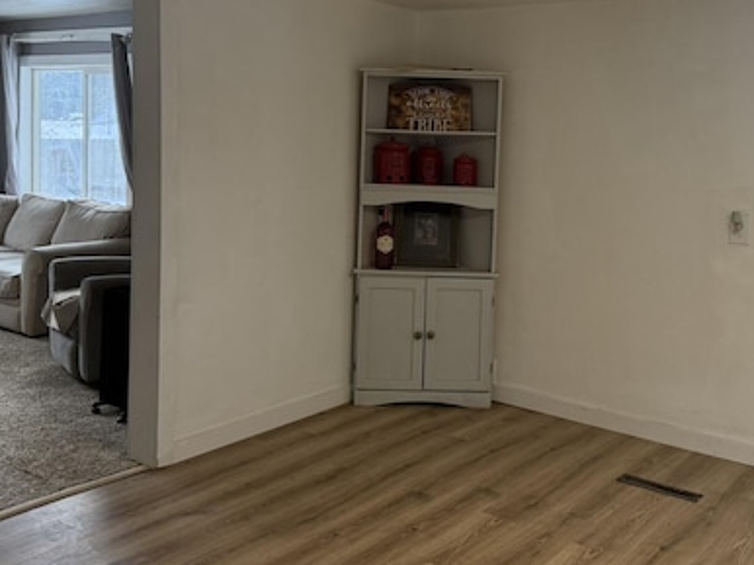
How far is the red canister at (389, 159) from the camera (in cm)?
469.1
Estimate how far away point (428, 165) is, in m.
4.758
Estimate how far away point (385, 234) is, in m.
4.738
